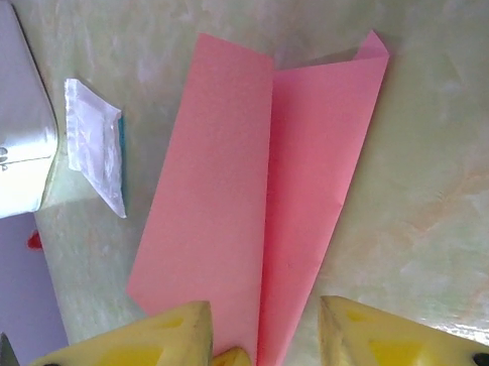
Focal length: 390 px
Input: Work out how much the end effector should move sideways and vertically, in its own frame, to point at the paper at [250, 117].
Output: Left: 0.4 cm, up: 2.2 cm.
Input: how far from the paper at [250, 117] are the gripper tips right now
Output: Around 8.5 cm.
